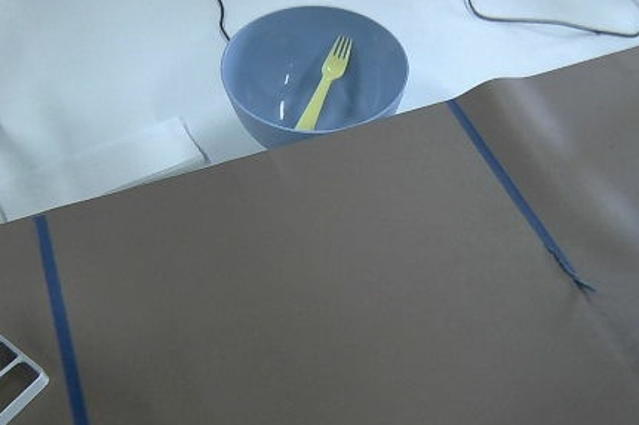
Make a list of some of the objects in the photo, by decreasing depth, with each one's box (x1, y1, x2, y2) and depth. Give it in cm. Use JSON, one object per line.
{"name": "yellow fork", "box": [295, 36, 353, 130], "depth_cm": 77.9}
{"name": "blue plastic bowl", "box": [221, 6, 408, 148], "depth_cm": 76.4}

